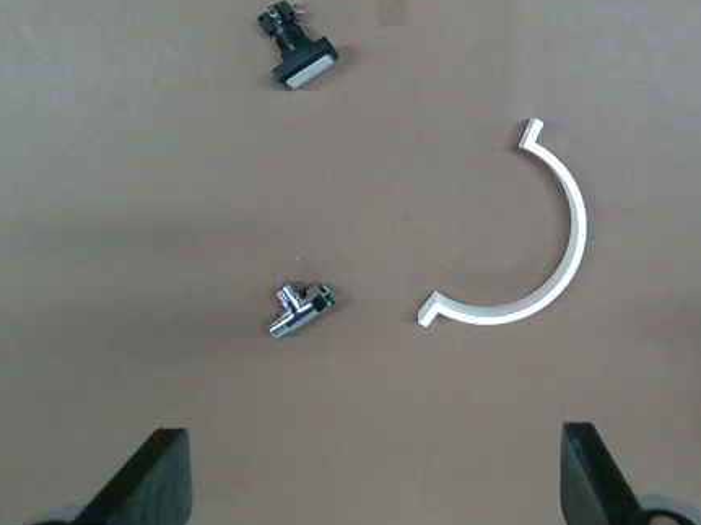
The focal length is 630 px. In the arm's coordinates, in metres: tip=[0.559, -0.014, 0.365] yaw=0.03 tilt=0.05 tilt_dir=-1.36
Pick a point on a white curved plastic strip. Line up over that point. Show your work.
White curved plastic strip: pixel (439, 304)
Going straight down, the gripper lands at: (402, 216)
Offset right in the picture ≈ 0.029 m
Offset up in the picture ≈ -0.071 m
Picture right, in the arm's axes = (cos(yaw), sin(yaw)) = (cos(0.03), sin(0.03)) = (1.000, 0.030)
Picture up, in the arm's axes = (-sin(yaw), cos(yaw)) = (-0.030, 1.000)
Move = offset right · picture right + offset up · picture up = 0.029 · (1.000, 0.030) + (-0.071) · (-0.030, 1.000) = (0.031, -0.070) m
New position = tip + move = (0.559, -0.014) + (0.031, -0.070) = (0.590, -0.084) m
Distance to move = √(0.031² + (-0.070)²) = 0.077 m
Lined up before the move (within 0.02 m)? 0.077 ≥ 0.02, so no
